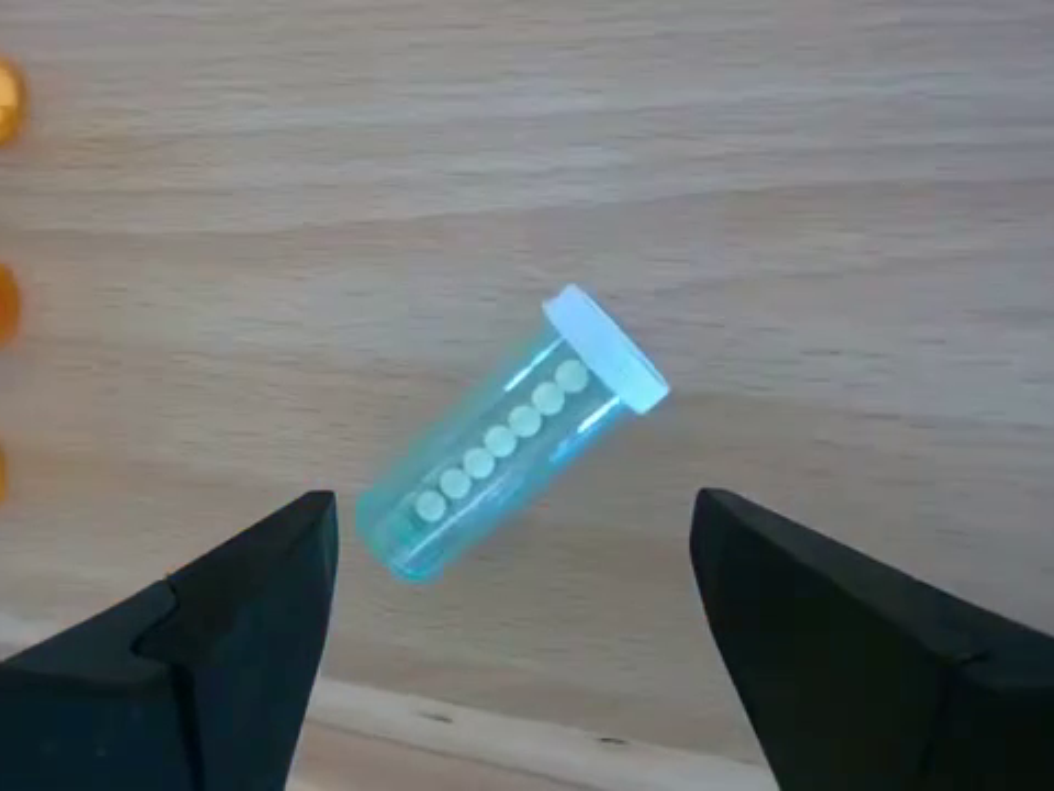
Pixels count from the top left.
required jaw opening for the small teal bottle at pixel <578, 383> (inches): 1.0
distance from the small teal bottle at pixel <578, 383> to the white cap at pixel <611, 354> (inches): 0.3
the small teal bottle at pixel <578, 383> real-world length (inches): 2.8
